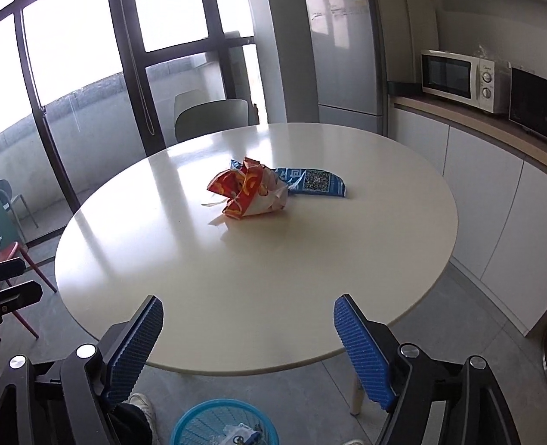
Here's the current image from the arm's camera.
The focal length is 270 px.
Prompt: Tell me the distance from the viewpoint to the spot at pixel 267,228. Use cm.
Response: ~35.4 centimetres

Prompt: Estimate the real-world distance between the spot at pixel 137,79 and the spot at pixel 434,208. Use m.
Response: ~2.138 metres

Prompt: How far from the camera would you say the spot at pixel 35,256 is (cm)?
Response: ~166.1 centimetres

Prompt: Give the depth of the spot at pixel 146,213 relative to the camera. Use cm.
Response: ~43.7 centimetres

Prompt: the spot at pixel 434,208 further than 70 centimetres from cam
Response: no

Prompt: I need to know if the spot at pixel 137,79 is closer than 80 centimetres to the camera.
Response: no

